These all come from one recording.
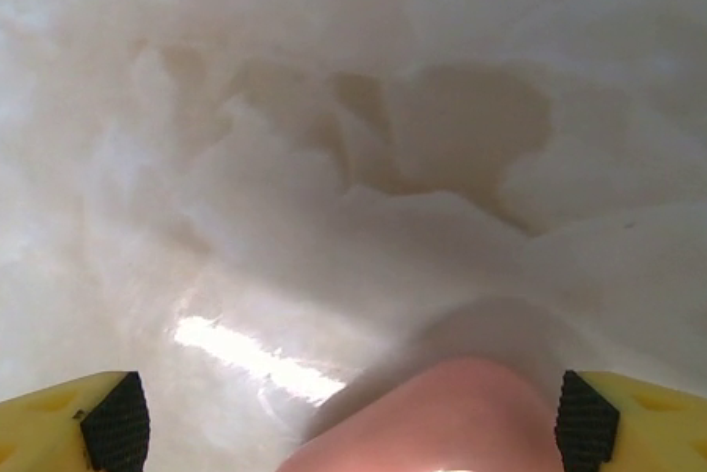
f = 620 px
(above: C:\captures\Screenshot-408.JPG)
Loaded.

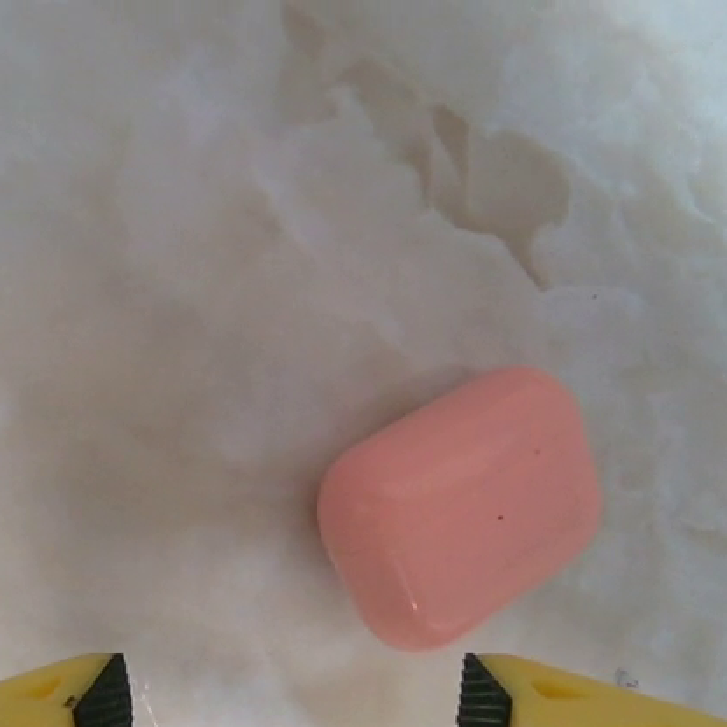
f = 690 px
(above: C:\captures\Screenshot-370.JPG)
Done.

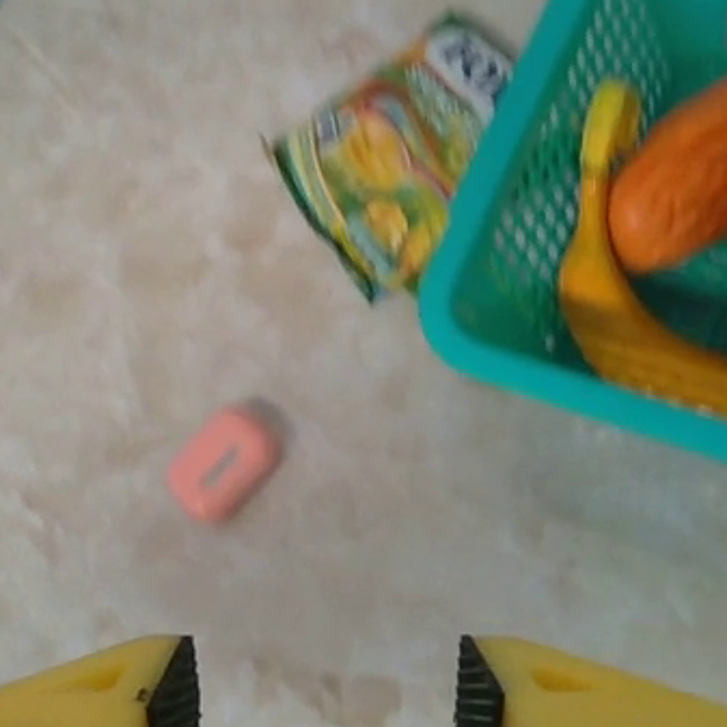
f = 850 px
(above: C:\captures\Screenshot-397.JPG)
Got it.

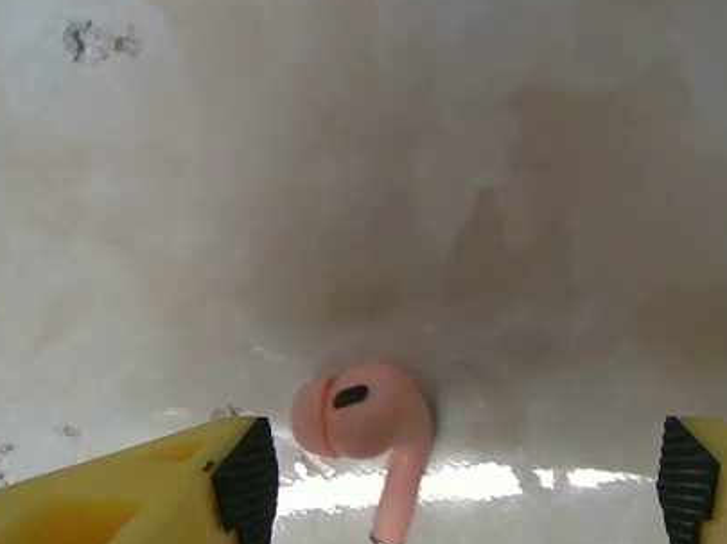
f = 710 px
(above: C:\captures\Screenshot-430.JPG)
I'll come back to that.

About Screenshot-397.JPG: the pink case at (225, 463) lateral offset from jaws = 50 mm to the left
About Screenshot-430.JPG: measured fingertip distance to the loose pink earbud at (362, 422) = 24 mm
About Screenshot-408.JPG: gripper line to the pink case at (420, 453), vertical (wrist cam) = 18 mm down
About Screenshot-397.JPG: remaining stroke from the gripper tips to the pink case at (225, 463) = 299 mm
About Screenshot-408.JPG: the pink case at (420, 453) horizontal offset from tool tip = 11 mm to the right
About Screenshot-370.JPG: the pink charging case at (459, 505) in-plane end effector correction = 31 mm to the right and 2 mm up
